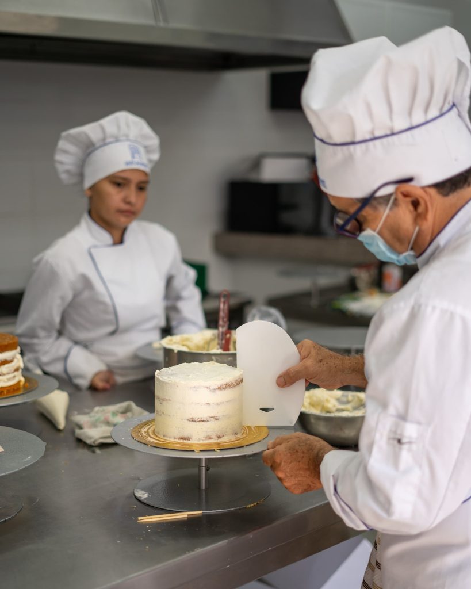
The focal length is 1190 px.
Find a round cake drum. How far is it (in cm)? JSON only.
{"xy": [159, 442], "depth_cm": 209.7}
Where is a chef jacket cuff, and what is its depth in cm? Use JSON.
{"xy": [331, 486], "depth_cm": 191.0}
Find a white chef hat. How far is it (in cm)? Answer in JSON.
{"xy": [106, 148], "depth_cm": 324.6}
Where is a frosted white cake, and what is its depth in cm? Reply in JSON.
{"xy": [198, 402], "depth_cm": 210.2}
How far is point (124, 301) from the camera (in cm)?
322.6
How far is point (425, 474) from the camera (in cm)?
180.2
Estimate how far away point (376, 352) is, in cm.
184.5
